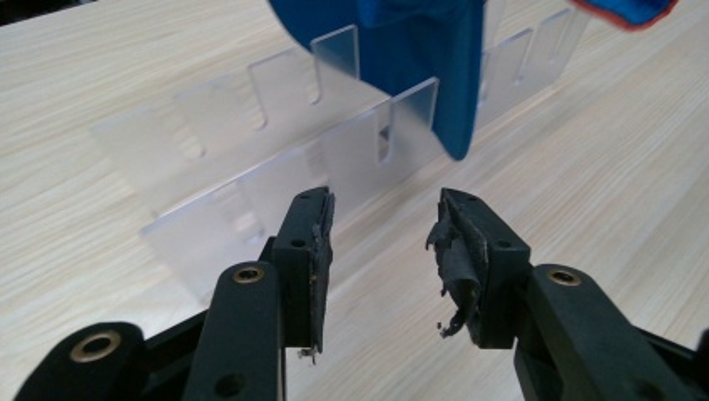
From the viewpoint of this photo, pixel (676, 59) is 31 cm away.
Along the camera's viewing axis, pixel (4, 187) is 22 cm out.
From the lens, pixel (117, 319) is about 18 cm away.
